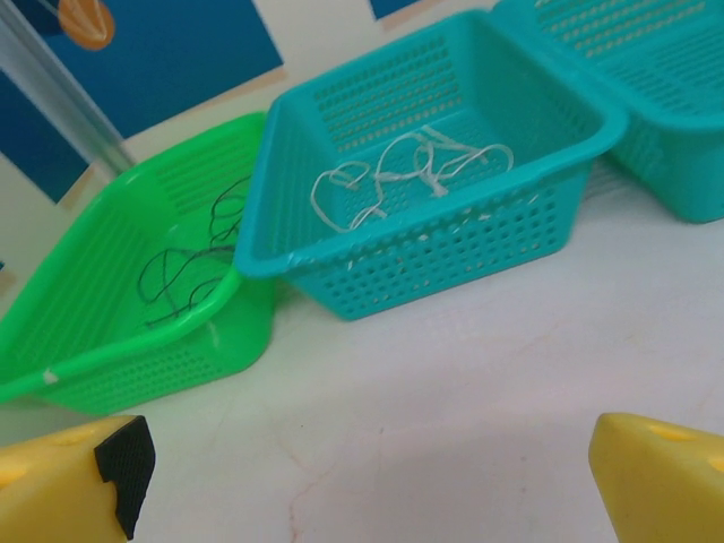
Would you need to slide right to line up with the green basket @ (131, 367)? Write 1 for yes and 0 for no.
0
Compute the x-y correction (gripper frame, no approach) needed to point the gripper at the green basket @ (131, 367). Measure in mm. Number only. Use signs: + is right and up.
(-177, -137)
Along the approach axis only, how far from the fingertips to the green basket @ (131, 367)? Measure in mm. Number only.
198
